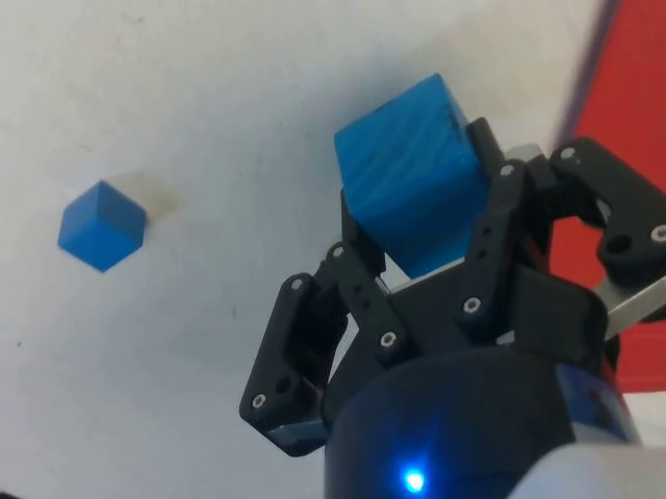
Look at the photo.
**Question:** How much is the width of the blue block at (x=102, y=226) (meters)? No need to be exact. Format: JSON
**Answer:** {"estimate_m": 0.04}

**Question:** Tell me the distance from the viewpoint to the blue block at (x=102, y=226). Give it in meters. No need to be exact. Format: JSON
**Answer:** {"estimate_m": 0.31}

